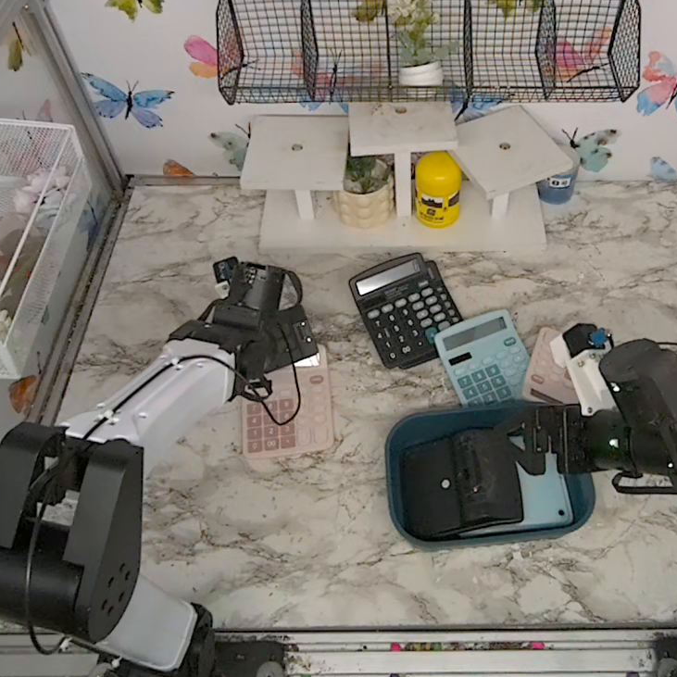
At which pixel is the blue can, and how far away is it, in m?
(558, 189), 1.169 m
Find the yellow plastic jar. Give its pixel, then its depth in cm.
(438, 177), 107.2 cm
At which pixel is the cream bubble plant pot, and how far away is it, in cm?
(366, 198), 109.3 cm
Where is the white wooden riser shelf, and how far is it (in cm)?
(298, 166), 104.2 cm
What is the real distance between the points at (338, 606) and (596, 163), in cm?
80.5
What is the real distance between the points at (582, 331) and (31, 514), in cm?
51.1
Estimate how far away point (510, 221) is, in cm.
115.7
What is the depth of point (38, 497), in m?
0.491
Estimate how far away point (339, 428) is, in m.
0.925
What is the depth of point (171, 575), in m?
0.830
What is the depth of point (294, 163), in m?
1.046
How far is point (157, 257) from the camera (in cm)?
113.4
